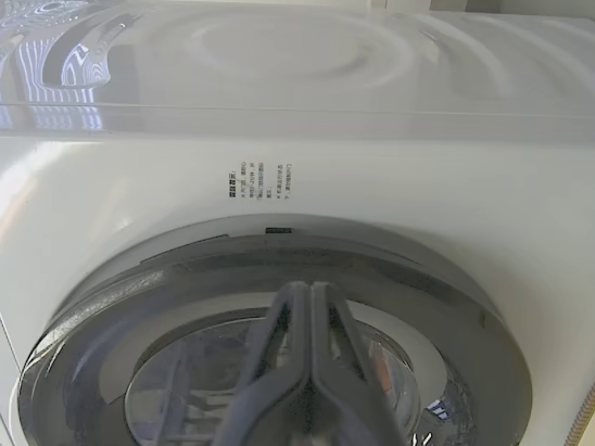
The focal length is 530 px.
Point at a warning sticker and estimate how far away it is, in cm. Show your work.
Position in the image: (257, 178)
Opposite edges: (227, 179), (292, 183)
Apparent size = √((292 - 227)² + (183 - 179)²) = 65 px
Actual size ≈ 4.6 cm
Depth = focal length × actual size / apparent size = 530 × 4.6 / 65 = 37.5 cm
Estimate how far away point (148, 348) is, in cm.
43.6
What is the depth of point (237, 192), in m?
0.38
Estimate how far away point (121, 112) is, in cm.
38.6
